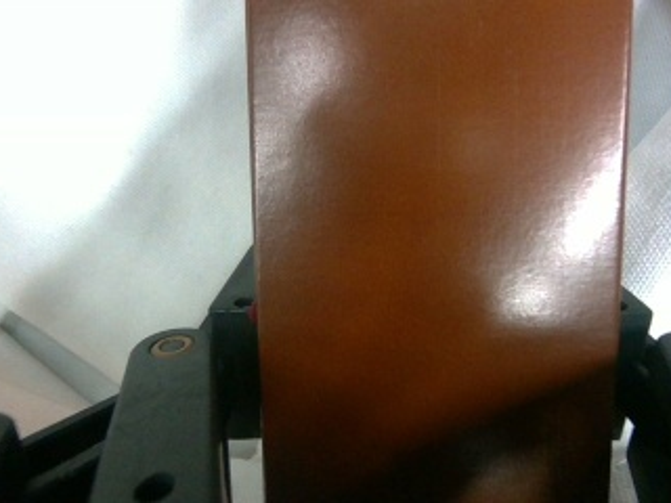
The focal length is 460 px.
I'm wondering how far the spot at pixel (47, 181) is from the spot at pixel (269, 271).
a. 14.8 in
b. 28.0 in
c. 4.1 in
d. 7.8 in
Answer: c. 4.1 in
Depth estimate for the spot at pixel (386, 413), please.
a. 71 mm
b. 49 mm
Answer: a. 71 mm
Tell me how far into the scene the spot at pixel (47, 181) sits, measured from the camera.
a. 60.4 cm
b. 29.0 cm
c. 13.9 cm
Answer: c. 13.9 cm
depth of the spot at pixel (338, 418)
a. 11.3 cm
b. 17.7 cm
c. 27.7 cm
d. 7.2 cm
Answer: d. 7.2 cm
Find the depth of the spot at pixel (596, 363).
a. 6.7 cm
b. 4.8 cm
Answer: a. 6.7 cm
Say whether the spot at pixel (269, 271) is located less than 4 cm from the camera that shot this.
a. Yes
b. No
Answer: b. No
